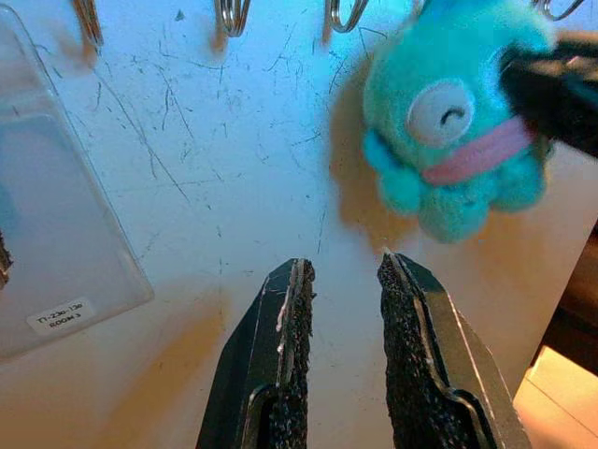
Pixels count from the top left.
So how far away from us is the point at (339, 60) in this picture?
[A] 15 centimeters
[B] 22 centimeters
[A] 15 centimeters
9.2 centimeters — is the point at (438, 139) closer than that to the camera?
[A] Yes
[B] No
[B] No
How far does the point at (339, 60) sit from the point at (402, 265)?
[A] 20 centimeters
[B] 9 centimeters
[B] 9 centimeters
What's the range from the camera to the point at (410, 272)?
[A] 5 centimeters
[B] 16 centimeters
[C] 3 centimeters
[D] 9 centimeters
[D] 9 centimeters
Give the 3D distance separating the point at (438, 139) and the point at (289, 105).
[A] 20 centimeters
[B] 3 centimeters
[C] 11 centimeters
[D] 6 centimeters
[D] 6 centimeters
Check: the point at (402, 265) nearer than 6 centimeters to camera?
[A] Yes
[B] No
[B] No
How far is the point at (263, 36) from me, looking through this camera?
[A] 2 centimeters
[B] 4 centimeters
[C] 7 centimeters
[D] 13 centimeters
[D] 13 centimeters
Between the point at (163, 190) and the point at (410, 272), how far is it?
[A] 1 centimeter
[B] 9 centimeters
[C] 2 centimeters
[D] 5 centimeters
[B] 9 centimeters
